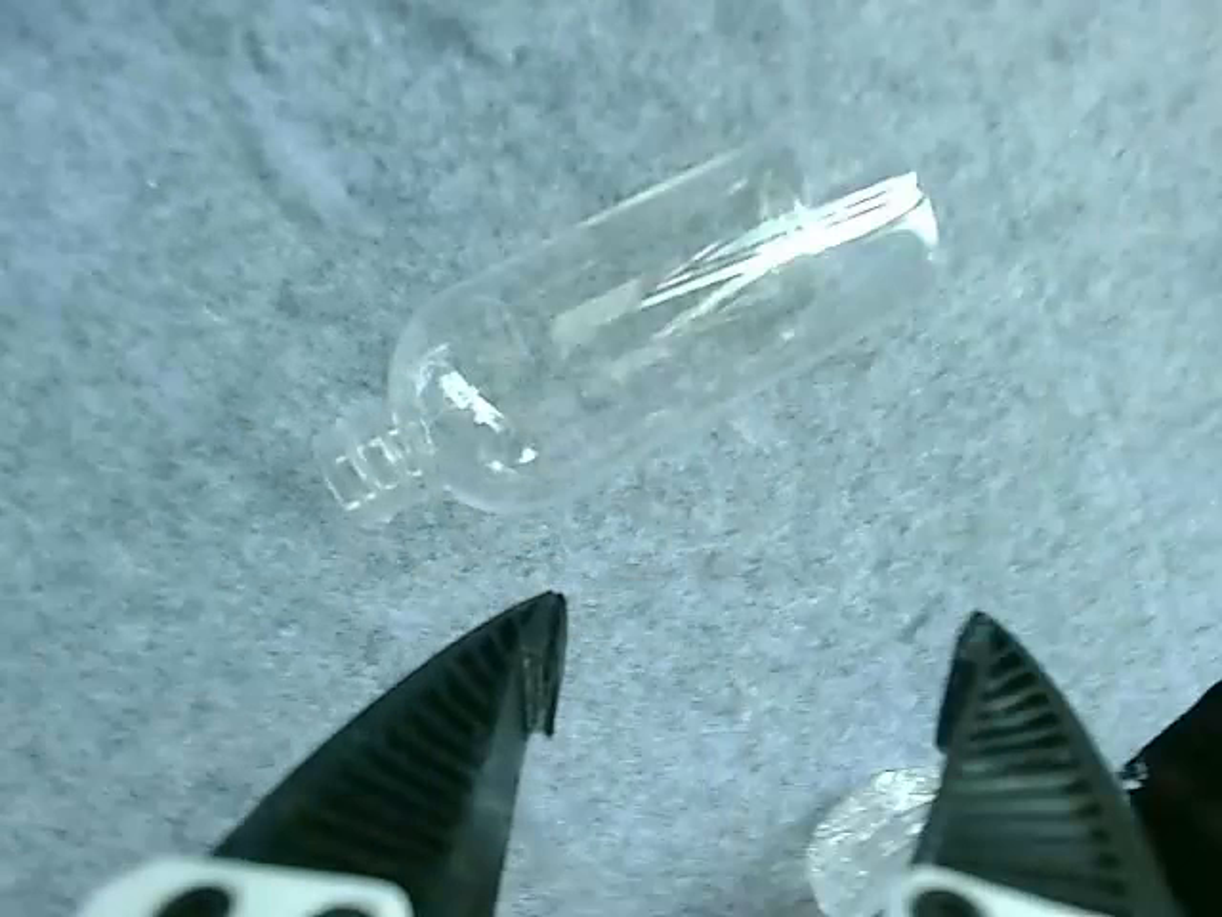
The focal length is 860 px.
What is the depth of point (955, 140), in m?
0.183
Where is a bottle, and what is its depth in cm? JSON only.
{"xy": [562, 362], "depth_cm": 17.2}
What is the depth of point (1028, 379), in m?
0.226
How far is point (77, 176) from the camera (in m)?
0.127
